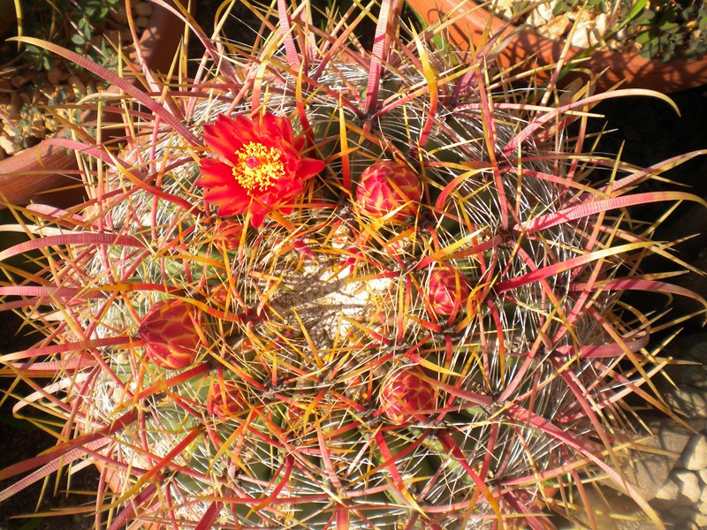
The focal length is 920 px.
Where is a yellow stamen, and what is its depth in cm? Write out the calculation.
Location: (258, 166)
Edge pixels: (233, 171), (280, 161)
Size in pixels = sqrt((280 - 233)^2 + (171 - 161)^2) = 48 px
Physical size ≈ 2.1 cm
Depth = focal length * physical size / size in pixels = 920 * 2.1 / 48 = 40.2 cm
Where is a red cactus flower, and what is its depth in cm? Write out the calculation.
Location: (254, 166)
Edge pixels: (201, 170), (323, 162)
Size in pixels = sqrt((323 - 201)^2 + (170 - 162)^2) = 122 px
Physical size ≈ 5.3 cm
Depth = focal length * physical size / size in pixels = 920 * 5.3 / 122 = 40.0 cm
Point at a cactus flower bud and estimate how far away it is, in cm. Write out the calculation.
Location: (170, 334)
Edge pixels: (163, 300), (177, 368)
Size in pixels = sqrt((177 - 163)^2 + (368 - 300)^2) = 69 px
Physical size ≈ 3.2 cm
Depth = focal length * physical size / size in pixels = 920 * 3.2 / 69 = 42.7 cm
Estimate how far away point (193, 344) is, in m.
0.426
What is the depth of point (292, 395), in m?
0.432
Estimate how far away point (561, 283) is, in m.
0.444
